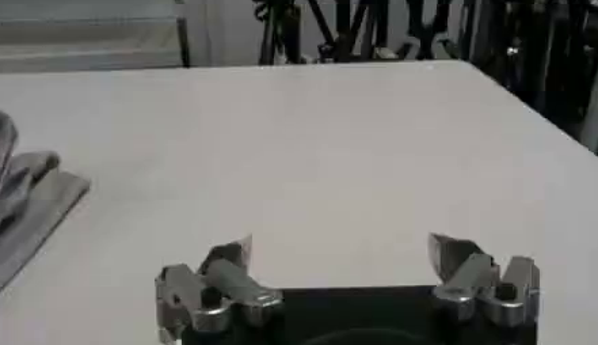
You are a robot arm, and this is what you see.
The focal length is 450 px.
the spot at pixel (87, 211) depth from viewpoint - 36 cm
the spot at pixel (582, 315) camera depth - 25 cm
distance the spot at pixel (582, 315) to the spot at pixel (446, 147) - 22 cm
distance camera to the spot at pixel (355, 107) - 54 cm
extra depth of the spot at pixel (446, 147) over the spot at pixel (556, 222) - 11 cm
farther object (the spot at pixel (225, 23) | the spot at pixel (568, 18)) - The spot at pixel (225, 23)
